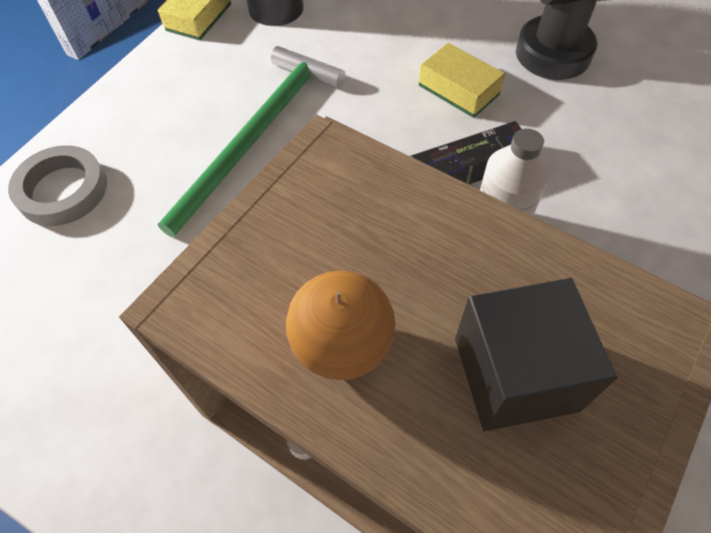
Please tell me the depth of the sponge near (x=460, y=79) as seen from the camera.
30.4 in
Depth estimate for the spot at (x=432, y=164), please.
27.4 in
what is distance between the sponge near (x=460, y=79) and the hammer near (x=251, y=132)
11.4 in
How much distance separates the camera from the spot at (x=380, y=152)?
17.9 in
